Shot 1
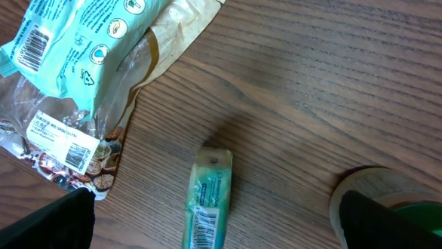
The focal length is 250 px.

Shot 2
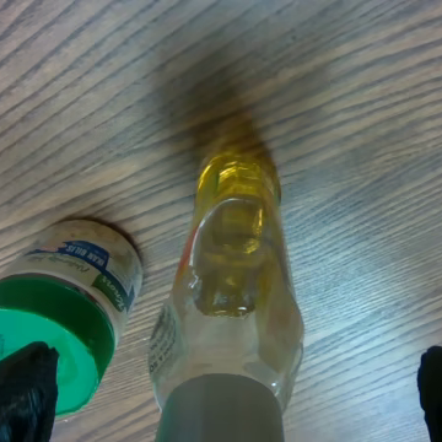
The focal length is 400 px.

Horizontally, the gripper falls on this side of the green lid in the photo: right
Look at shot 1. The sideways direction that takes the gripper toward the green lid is right.
